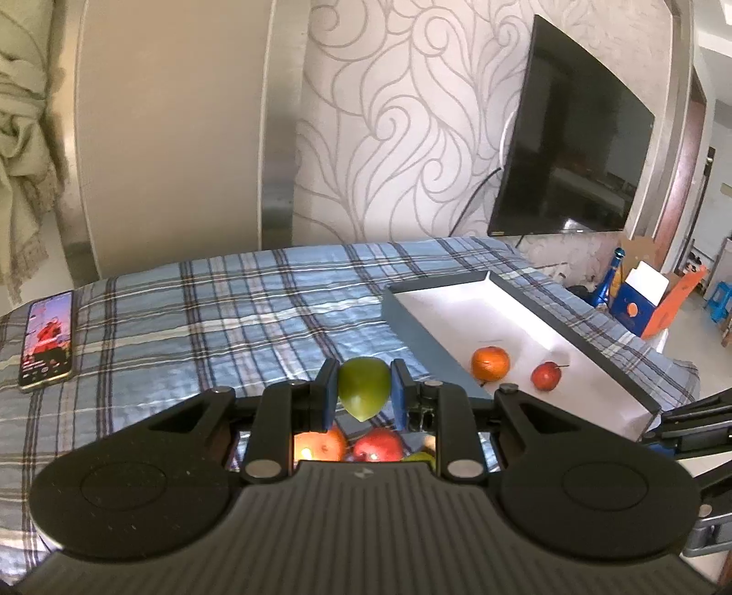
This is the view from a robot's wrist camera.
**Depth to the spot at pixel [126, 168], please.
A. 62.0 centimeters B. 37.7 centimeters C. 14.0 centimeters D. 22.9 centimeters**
B

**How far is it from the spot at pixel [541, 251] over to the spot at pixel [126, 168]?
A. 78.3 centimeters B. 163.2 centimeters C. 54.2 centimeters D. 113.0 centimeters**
D

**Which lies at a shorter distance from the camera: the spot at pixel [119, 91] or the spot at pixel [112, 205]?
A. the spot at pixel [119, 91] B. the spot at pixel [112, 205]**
A

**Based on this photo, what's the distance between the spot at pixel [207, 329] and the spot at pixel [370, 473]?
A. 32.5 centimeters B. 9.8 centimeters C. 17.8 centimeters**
A

